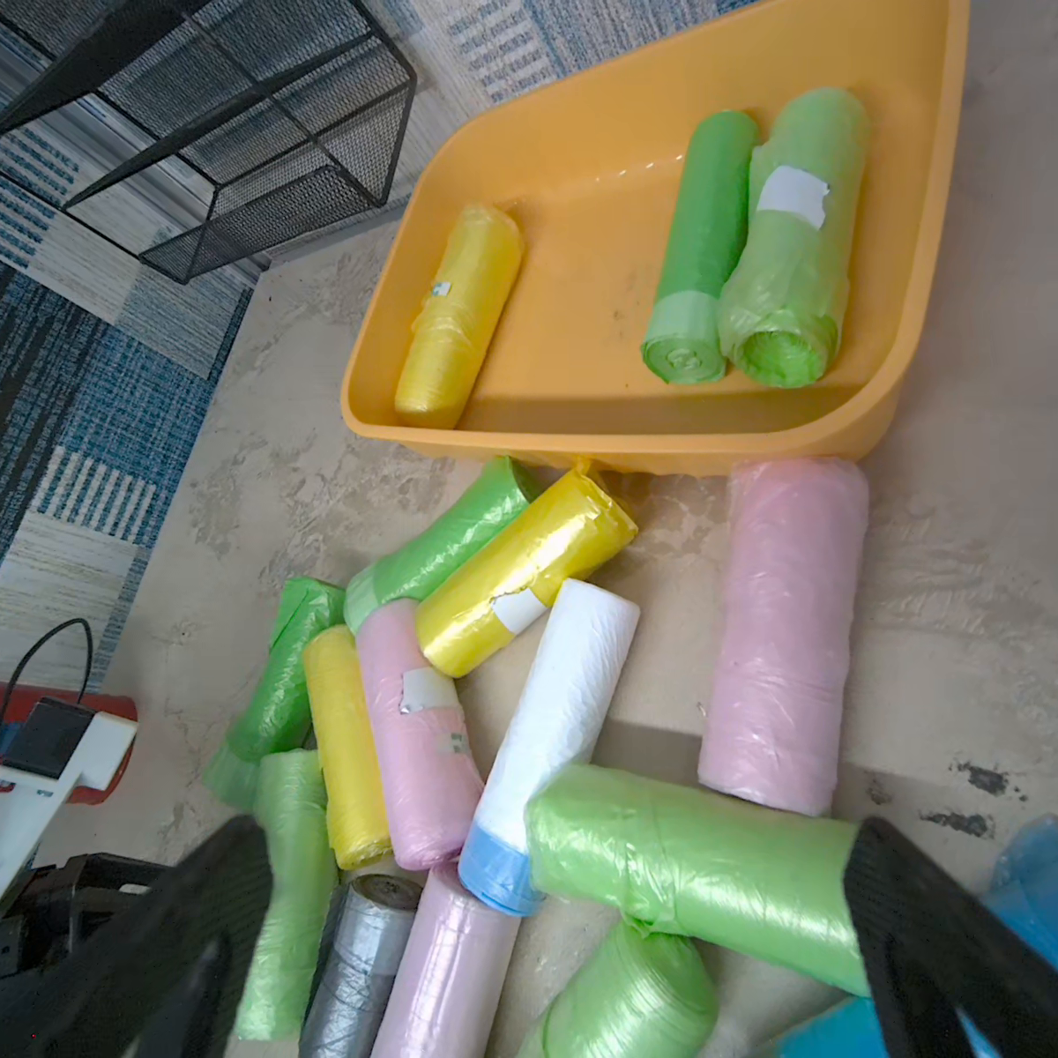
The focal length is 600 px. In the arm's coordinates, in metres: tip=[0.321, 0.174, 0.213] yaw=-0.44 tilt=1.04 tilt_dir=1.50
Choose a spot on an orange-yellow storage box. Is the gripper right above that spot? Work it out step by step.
Orange-yellow storage box: pixel (589, 440)
Spot straight below the gripper: (789, 855)
Offset right in the image ≈ -0.057 m
Offset up in the image ≈ 0.166 m
Image right, in the arm's axes = (cos(yaw), sin(yaw)) = (cos(-0.44), sin(-0.44)) = (0.905, -0.426)
Image up, in the arm's axes = (-sin(yaw), cos(yaw)) = (0.426, 0.905)
Move = offset right × image right + offset up × image up = -0.057 × (0.905, -0.426) + 0.166 × (0.426, 0.905) = (0.019, 0.175) m
Target = tip + move = (0.321, 0.174) + (0.019, 0.175) = (0.340, 0.349) m
Length of the move = √(0.019² + 0.175²) = 0.176 m
Lined up (within 0.02 m)? 0.176 ≥ 0.02, so no
